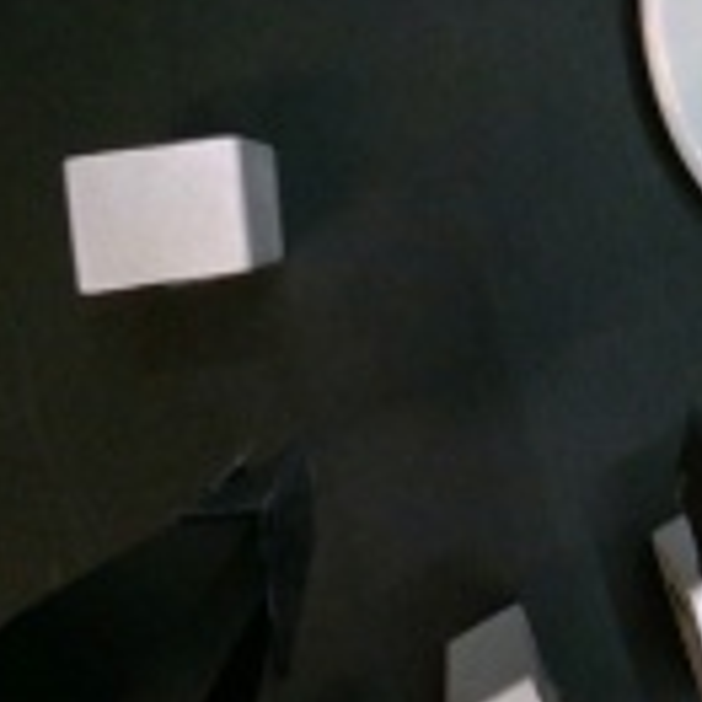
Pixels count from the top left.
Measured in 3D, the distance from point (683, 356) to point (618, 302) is 0.8 in.
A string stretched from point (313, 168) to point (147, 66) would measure 1.7 in.
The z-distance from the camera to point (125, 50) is 8.4 in.
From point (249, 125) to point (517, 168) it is 2.6 in.
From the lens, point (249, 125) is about 8.3 in away.
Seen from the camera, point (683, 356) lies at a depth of 7.9 in.
